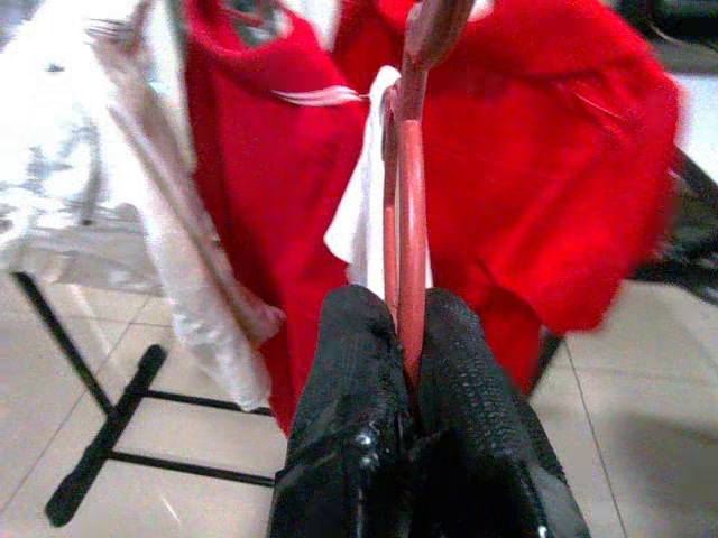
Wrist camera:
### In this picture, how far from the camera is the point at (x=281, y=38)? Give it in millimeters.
279

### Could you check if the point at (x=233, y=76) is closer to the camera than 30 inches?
yes

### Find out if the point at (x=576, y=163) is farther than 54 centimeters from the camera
no

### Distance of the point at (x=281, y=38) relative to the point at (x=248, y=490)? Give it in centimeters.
73.7

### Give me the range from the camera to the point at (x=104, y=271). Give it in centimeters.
41.1

